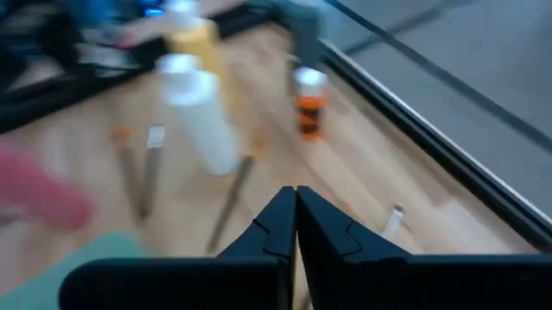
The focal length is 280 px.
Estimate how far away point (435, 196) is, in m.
0.322
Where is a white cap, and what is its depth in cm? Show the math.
Pixel: (311, 78)
Endpoints: (296, 82), (325, 82)
Apparent size = 325 - 296 = 29 px
Actual size ≈ 3.3 cm
Distance = focal length · actual size / apparent size = 280 · 3.3 / 29 = 31.9 cm
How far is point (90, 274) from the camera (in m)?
0.033
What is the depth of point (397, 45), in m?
1.781
